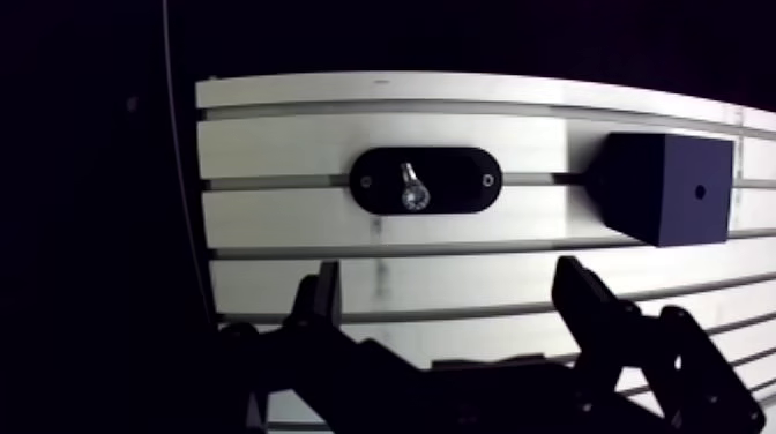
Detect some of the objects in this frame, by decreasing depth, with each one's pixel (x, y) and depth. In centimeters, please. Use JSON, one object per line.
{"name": "black oval plate", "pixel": [459, 180], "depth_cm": 29.2}
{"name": "black box", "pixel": [657, 189], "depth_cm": 24.3}

